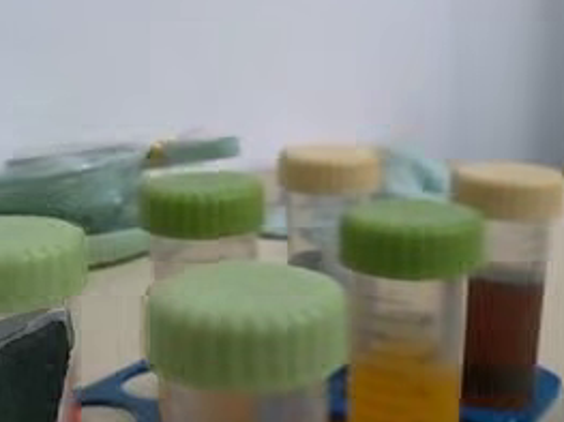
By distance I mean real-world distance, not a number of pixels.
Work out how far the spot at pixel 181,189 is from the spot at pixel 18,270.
6.5 cm
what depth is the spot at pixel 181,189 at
22.0 cm
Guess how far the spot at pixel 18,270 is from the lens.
16.2 cm
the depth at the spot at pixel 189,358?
13.5 cm
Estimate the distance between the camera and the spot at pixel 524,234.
24.6 cm
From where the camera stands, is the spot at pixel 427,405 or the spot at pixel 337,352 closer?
the spot at pixel 337,352
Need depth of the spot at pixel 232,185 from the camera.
22.6 cm
